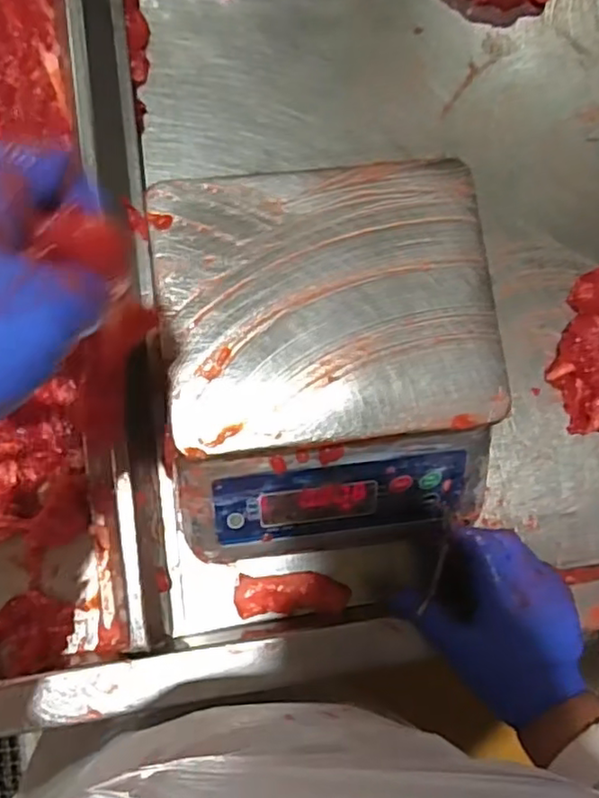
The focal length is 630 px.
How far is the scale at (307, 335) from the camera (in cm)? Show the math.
Edges: (327, 168), (327, 548)
True size ≈ 26.8 cm
Apparent size = 548 − 168 = 380 px
Distance = focal length × true size / apparent size = 630 × 26.8 / 380 = 44.4 cm
